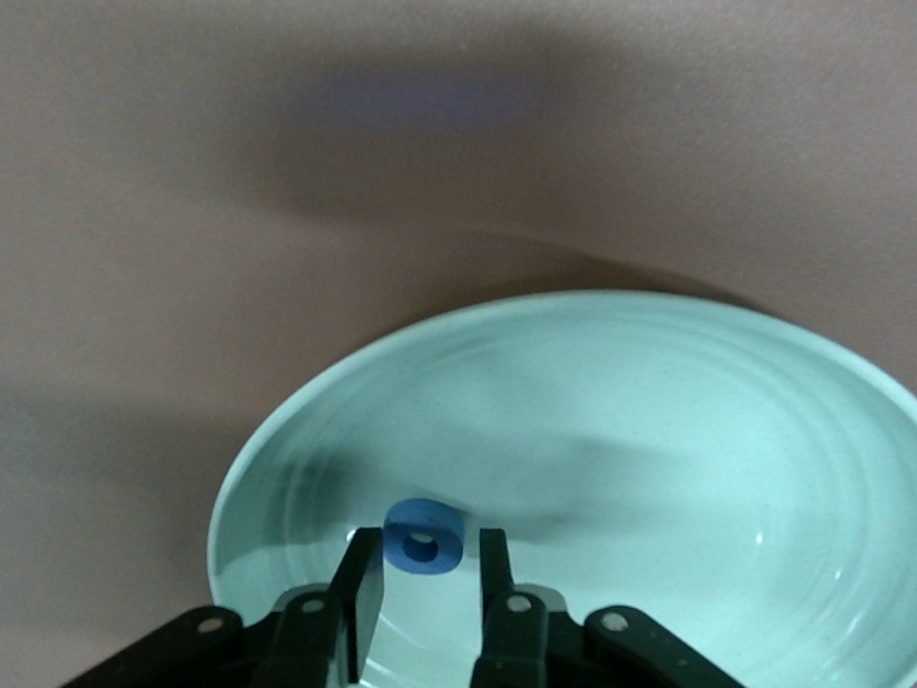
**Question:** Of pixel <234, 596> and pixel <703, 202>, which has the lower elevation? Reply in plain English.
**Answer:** Of pixel <234, 596> and pixel <703, 202>, pixel <703, 202> is lower.

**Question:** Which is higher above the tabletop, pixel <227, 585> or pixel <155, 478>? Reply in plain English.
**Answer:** The one that's higher is pixel <227, 585>.

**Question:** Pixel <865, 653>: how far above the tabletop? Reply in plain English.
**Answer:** Relative to the tabletop, the height of pixel <865, 653> is 0.021 m.

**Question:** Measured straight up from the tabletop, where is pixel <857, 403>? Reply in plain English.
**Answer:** Pixel <857, 403> is 0.019 m above the tabletop.

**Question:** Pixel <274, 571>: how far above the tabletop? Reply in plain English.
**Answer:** Measured up from the tabletop, pixel <274, 571> is at 0.015 m.

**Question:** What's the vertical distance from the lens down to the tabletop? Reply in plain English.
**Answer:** The lens's height over the tabletop is 0.124 m.

